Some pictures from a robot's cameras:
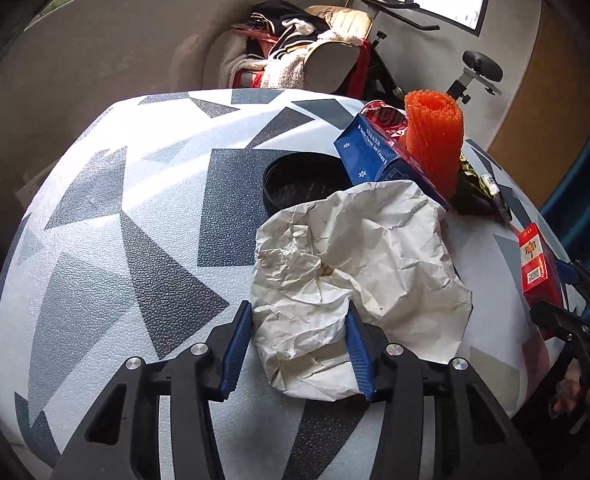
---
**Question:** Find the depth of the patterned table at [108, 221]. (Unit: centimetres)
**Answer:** 15.0

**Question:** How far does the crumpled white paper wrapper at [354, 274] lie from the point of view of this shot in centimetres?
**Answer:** 12.0

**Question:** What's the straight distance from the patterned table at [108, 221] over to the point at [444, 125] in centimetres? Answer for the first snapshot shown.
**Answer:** 28.8

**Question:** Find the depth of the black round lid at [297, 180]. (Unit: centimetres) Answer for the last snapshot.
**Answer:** 19.8

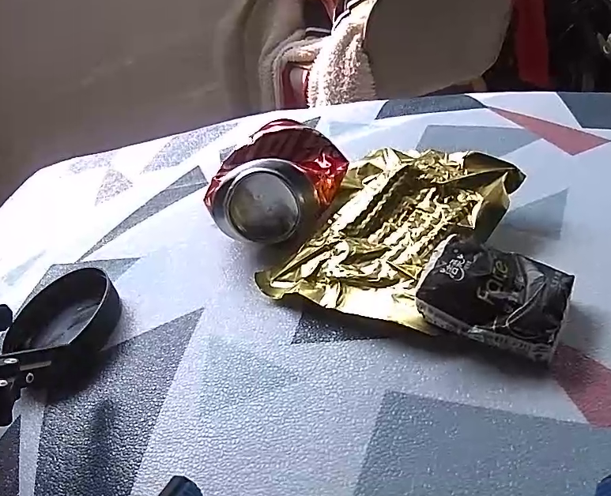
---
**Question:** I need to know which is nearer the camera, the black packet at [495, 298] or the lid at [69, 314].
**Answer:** black packet

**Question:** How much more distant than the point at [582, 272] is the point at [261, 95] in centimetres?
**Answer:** 91.5

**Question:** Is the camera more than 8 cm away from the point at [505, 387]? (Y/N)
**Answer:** Y

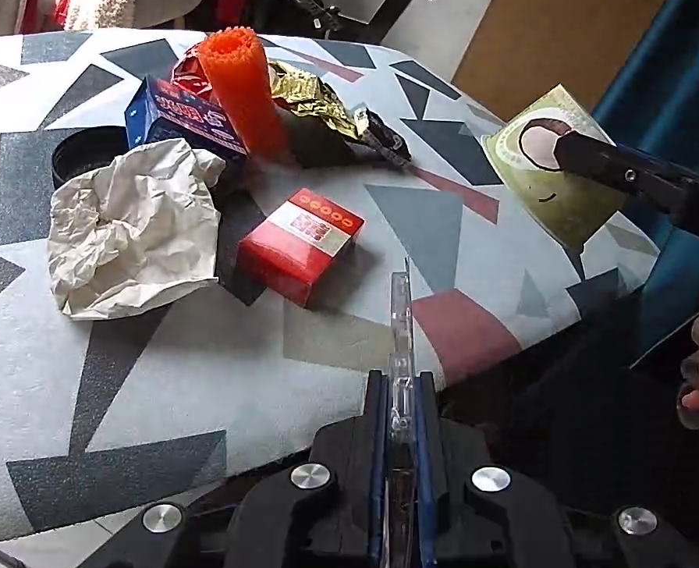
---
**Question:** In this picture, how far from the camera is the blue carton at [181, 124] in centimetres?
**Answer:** 30.8

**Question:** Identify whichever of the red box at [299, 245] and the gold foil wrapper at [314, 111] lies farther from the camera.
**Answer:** gold foil wrapper

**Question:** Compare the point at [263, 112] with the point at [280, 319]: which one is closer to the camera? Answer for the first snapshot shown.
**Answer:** point at [280, 319]

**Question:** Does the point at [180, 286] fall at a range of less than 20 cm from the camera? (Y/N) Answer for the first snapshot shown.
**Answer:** Y

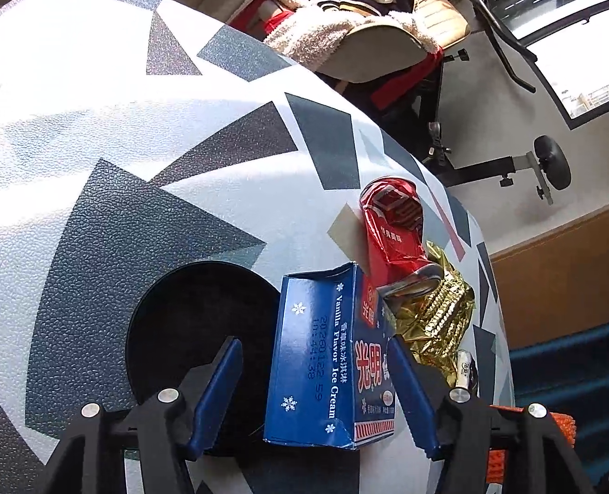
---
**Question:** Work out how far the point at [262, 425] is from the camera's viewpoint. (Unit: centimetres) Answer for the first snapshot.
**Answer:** 8.9

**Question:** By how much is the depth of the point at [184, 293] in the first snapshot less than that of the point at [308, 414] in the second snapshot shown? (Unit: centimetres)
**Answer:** 7.0

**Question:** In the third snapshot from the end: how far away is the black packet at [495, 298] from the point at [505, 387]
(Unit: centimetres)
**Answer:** 3.7

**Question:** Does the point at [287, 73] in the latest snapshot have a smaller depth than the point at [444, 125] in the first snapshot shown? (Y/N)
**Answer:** N

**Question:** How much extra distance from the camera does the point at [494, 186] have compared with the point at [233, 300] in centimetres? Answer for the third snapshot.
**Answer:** 22.5

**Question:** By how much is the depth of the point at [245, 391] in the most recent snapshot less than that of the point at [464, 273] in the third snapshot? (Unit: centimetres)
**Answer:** 25.9

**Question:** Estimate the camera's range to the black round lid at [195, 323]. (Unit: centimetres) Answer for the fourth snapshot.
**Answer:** 13.1

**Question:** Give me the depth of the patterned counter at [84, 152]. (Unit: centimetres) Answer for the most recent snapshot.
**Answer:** 12.3

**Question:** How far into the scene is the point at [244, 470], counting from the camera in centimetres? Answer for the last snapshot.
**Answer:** 11.4

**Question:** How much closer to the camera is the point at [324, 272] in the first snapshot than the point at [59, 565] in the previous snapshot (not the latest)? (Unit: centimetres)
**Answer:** 37.4

